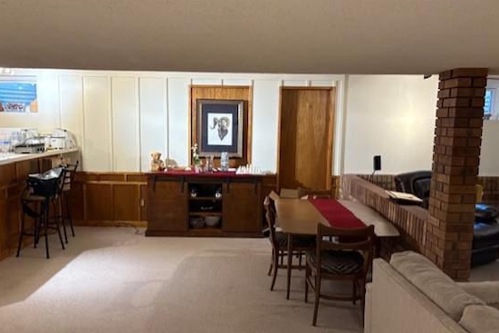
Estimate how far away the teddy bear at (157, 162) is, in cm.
545.9
